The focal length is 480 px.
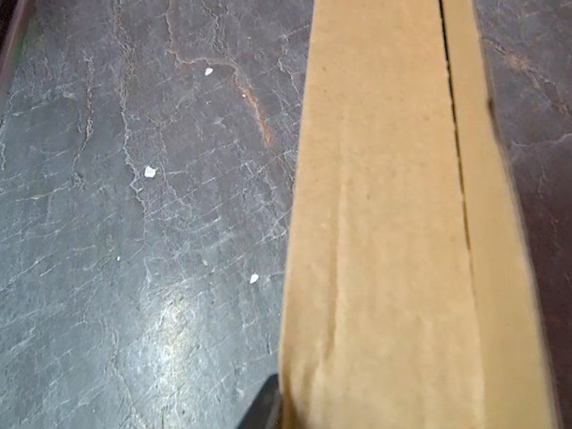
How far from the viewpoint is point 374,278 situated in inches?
3.71

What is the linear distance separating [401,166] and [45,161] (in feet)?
1.010

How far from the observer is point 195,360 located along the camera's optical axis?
0.265 meters

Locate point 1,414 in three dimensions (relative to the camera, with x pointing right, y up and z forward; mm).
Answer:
(-134, -87, 284)

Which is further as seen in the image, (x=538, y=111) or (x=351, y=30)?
(x=538, y=111)

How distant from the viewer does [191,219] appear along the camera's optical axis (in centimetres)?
30.1

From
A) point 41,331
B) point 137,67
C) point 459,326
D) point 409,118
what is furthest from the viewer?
point 137,67

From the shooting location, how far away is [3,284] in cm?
31.7

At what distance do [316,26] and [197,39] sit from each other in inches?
10.13

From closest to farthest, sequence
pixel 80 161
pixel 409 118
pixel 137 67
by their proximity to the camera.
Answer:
pixel 409 118 < pixel 80 161 < pixel 137 67

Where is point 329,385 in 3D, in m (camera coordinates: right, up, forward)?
(0.008, -0.027, 0.088)

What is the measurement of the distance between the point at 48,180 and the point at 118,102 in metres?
0.064

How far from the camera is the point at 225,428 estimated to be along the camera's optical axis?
24.8cm

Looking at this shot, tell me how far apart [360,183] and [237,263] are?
0.601 ft

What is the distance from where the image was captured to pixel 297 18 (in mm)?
352

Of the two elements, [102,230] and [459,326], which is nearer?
[459,326]

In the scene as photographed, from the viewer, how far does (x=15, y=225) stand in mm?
334

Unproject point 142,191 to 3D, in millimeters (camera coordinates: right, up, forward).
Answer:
(-85, 16, 320)

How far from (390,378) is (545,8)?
0.311m

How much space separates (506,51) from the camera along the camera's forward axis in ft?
0.951

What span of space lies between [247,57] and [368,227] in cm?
27.4

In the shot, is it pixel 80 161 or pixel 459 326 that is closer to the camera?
pixel 459 326

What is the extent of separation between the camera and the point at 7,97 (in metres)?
0.390
